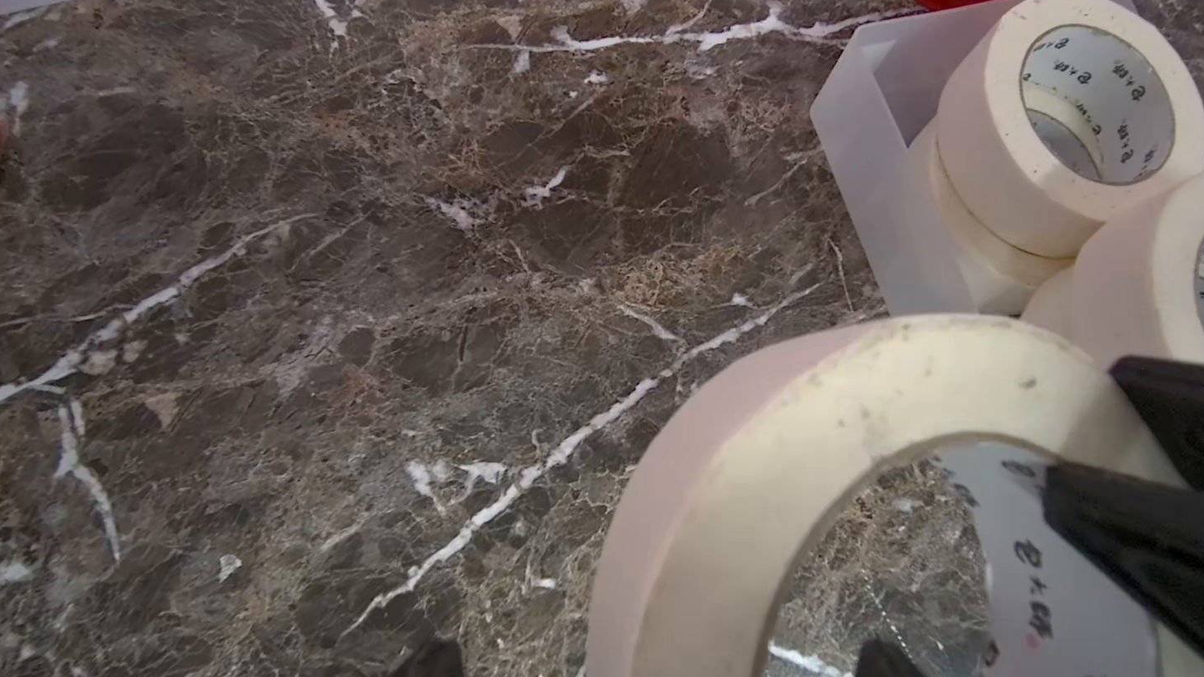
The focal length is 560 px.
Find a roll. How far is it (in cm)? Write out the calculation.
Pixel: (1071, 119)
Edge pixels: (956, 188), (1170, 47)
Size in pixels = √((1170 - 956)² + (188 - 47)²) = 256 px
Real size ≈ 12.5 cm
Depth = focal length × real size / size in pixels = 560 × 12.5 / 256 = 27.3 cm
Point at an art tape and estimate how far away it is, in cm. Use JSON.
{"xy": [1004, 271], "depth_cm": 27.6}
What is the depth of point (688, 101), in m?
0.321
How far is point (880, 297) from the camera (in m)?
0.310
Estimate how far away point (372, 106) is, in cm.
29.4
